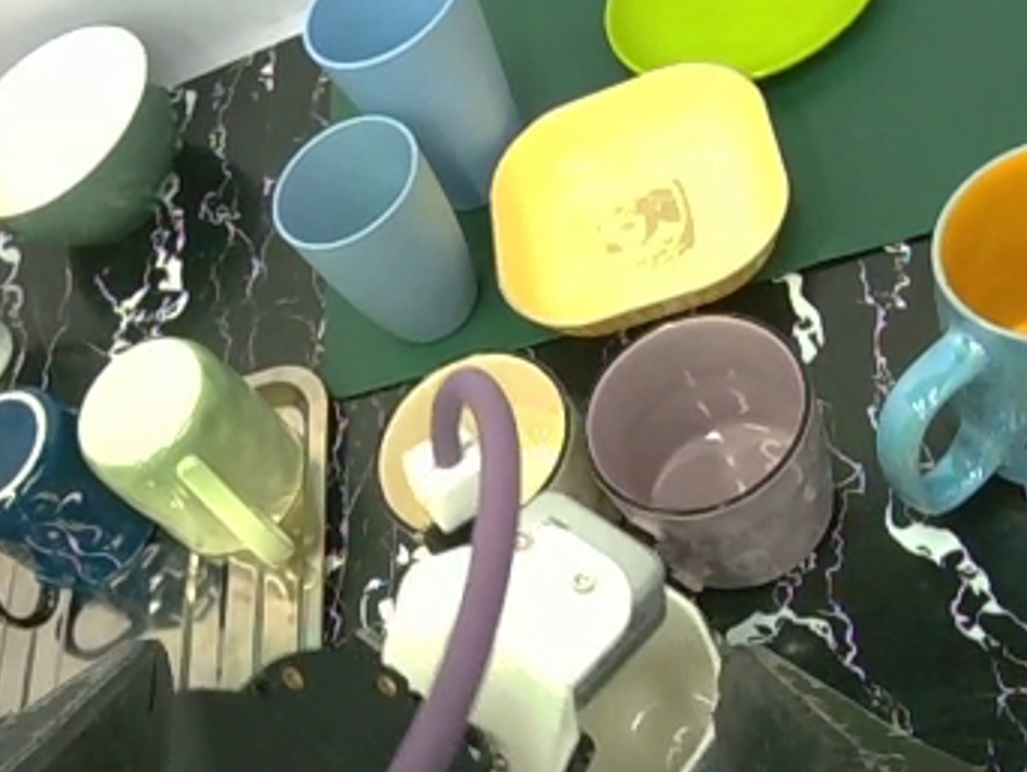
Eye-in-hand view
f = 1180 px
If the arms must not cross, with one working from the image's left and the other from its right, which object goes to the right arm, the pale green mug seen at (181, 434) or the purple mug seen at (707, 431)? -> the purple mug
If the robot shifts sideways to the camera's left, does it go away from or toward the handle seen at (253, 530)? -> toward
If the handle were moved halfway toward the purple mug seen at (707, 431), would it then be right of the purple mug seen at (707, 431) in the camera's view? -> no
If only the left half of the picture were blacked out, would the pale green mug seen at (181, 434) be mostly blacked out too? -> yes
